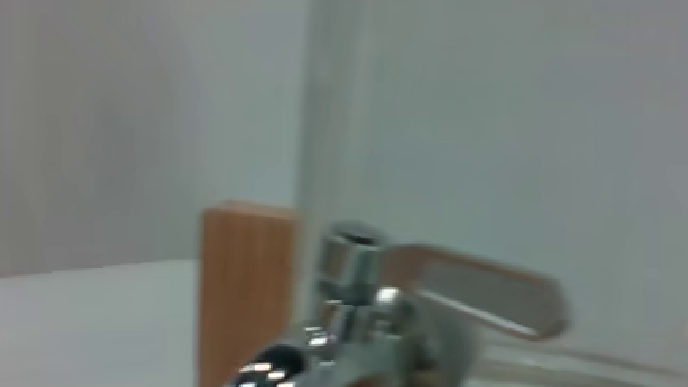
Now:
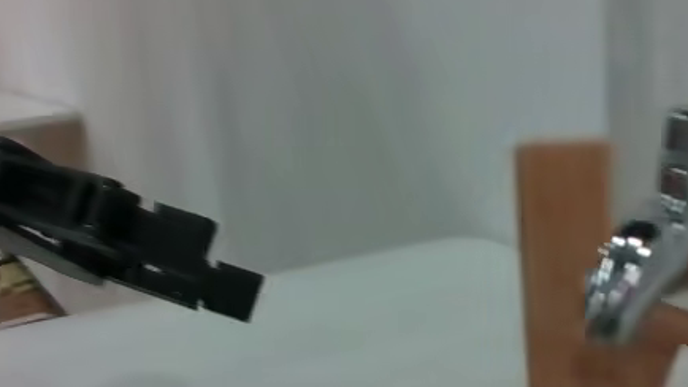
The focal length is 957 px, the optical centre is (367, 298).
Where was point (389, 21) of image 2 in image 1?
[144, 11]
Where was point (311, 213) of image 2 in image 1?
[46, 202]
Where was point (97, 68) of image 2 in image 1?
out of view
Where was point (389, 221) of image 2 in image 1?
[127, 225]
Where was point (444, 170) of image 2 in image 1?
[188, 182]
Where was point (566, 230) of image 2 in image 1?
[248, 311]
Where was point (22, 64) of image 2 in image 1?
out of view
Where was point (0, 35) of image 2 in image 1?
out of view
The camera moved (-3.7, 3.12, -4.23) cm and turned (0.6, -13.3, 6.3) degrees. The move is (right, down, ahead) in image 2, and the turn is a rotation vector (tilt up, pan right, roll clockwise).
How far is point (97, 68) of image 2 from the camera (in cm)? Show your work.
In image 1: out of view, so can't triangulate
Estimated depth ≈ 166.6 cm
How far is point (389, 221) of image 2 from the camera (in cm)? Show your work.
In image 1: (127, 225)
Lens distortion: small
With the camera's turn undone = (127, 225) rotated by (-0.6, 13.3, -6.3) degrees = (348, 251)
Disparity in x = 348 − 389 = -41 px
Pixels from centre = 348 − 367 = -19 px
Depth = (focal length × move right − pixels from centre × move ahead) ÷ disparity = (957 × (-3.7) − (-19) × (-4.23)) ÷ (-41) = (-3540.9 − 80.37) ÷ (-41) = -3621.27 ÷ (-41) = 88.3 cm
